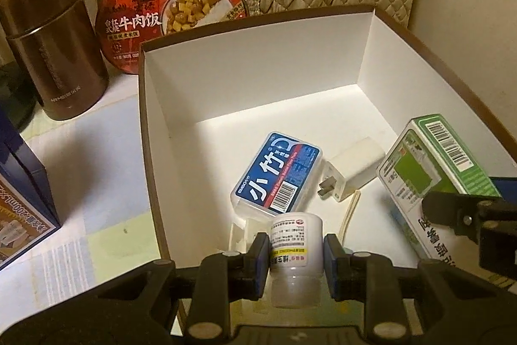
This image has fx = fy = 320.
**Should someone behind the camera, looking the same way, grab the brown canister with their left or right hand to avoid reaching across their body?**
Left

**To slide the brown canister horizontally in the image until it touches the white charger, which way does the brown canister move, left or right?**
Right

**To fix the centring error on the white charger, should the camera be rotated right or left?**
Right

